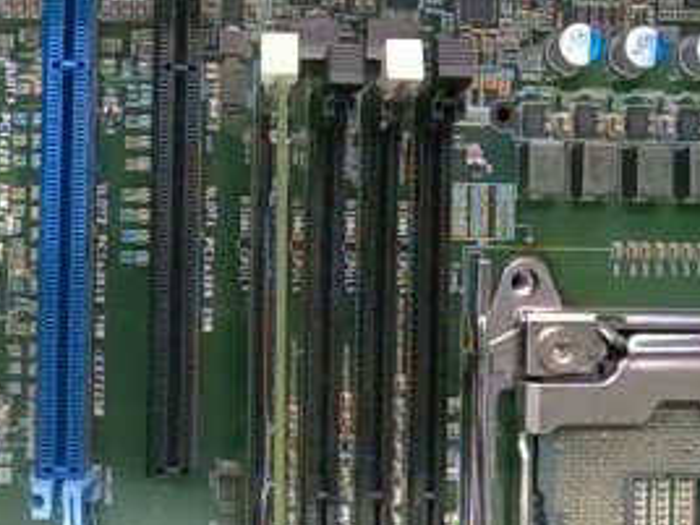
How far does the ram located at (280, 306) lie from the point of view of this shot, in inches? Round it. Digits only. 8
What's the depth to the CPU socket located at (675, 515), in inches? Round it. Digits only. 8
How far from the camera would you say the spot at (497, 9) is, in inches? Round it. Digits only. 8
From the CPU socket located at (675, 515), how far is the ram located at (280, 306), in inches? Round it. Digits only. 3
